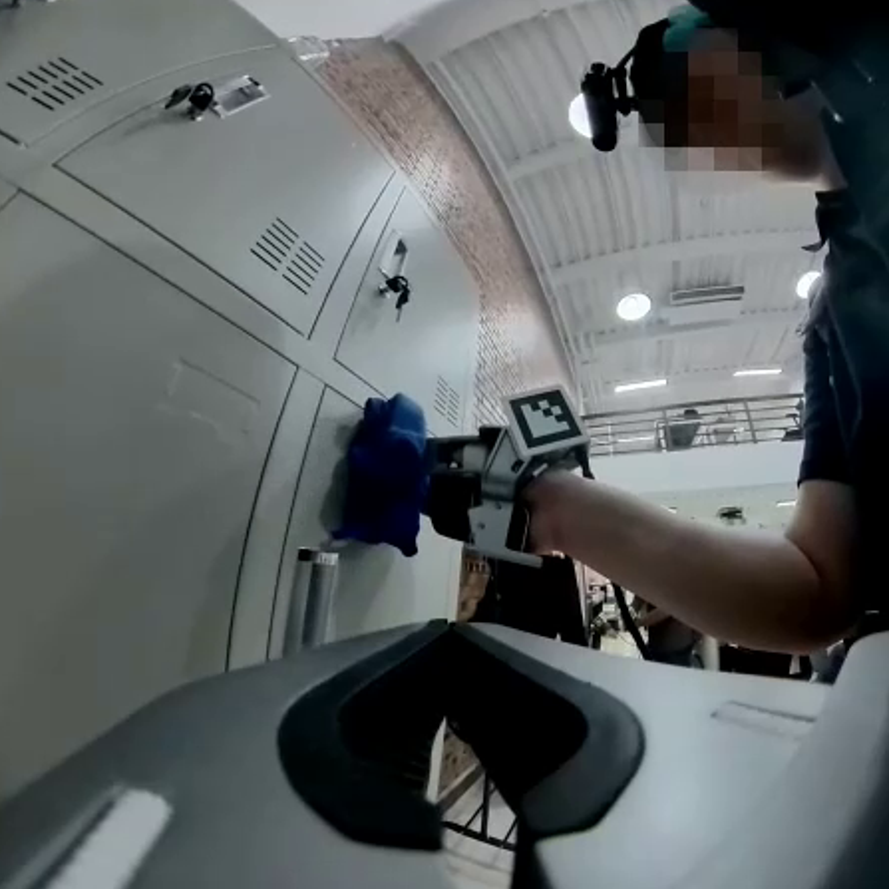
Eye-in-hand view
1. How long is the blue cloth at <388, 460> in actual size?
0.5 ft.
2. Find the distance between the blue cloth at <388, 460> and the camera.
0.9 ft.
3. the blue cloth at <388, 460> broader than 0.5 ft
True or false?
False.
